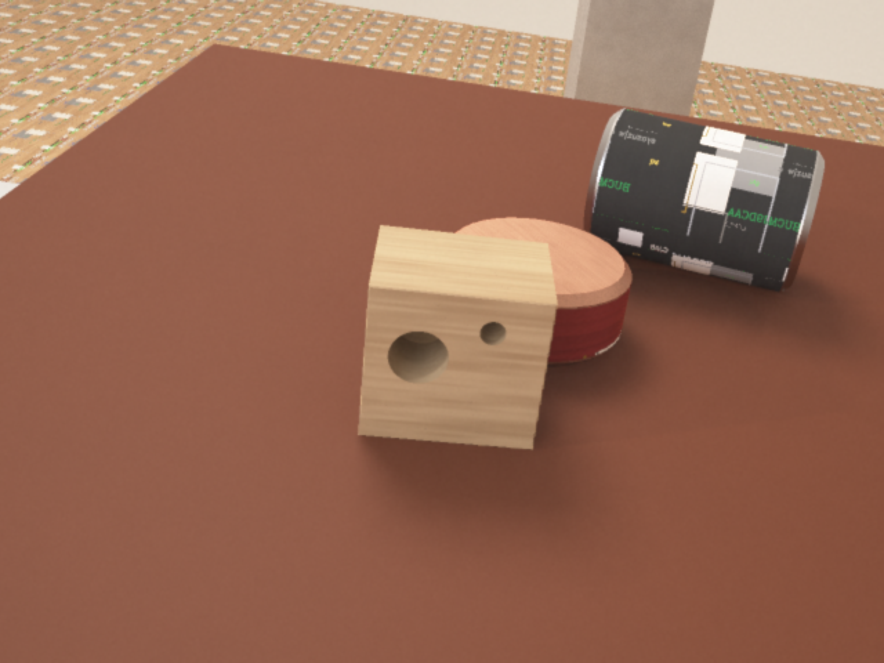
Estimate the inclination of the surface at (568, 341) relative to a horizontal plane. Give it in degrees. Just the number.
90
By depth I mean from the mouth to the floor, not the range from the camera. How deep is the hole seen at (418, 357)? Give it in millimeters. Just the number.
29
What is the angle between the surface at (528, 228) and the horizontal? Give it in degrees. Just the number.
0
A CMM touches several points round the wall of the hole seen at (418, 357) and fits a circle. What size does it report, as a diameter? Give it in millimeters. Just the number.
21
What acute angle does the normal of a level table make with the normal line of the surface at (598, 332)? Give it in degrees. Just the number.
90
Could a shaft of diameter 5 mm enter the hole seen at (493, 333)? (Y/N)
Y.
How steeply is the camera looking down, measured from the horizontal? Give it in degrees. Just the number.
29
